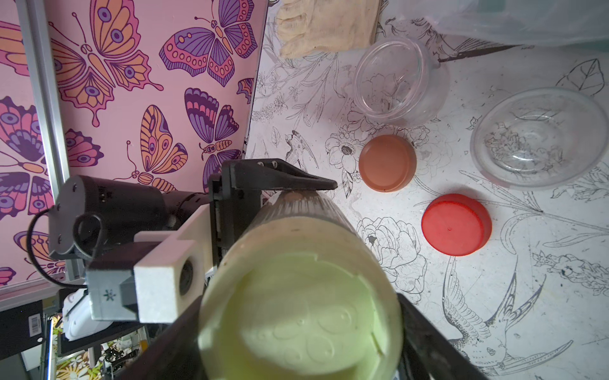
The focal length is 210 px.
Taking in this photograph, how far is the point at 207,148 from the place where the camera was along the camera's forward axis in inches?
25.46

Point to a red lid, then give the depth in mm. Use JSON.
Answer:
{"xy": [455, 223], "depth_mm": 257}

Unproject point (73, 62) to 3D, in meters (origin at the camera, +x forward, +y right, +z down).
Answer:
(0.402, -0.425, -0.218)

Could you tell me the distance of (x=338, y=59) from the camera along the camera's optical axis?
38.7cm

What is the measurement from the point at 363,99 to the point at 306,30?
0.864 ft

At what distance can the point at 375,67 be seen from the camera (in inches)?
9.48

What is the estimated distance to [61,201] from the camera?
0.172 m

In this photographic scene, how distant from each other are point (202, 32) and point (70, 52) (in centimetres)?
25.2

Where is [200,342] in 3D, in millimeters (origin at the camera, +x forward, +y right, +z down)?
(77, -35, 52)

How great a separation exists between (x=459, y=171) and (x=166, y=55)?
61.0 centimetres

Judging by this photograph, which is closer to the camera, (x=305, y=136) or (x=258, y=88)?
(x=305, y=136)

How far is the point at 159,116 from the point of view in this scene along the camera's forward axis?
0.529m

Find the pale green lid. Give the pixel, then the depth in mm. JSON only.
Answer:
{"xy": [297, 315], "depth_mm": 80}

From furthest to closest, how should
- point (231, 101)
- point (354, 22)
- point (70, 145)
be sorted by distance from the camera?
point (231, 101), point (70, 145), point (354, 22)

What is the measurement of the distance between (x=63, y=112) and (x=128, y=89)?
0.121 m

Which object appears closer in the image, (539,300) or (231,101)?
(539,300)

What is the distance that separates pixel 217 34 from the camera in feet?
1.754

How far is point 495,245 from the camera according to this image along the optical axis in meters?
0.256

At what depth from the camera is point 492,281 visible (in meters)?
0.261

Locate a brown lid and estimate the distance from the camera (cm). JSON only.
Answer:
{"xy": [386, 163], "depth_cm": 32.2}
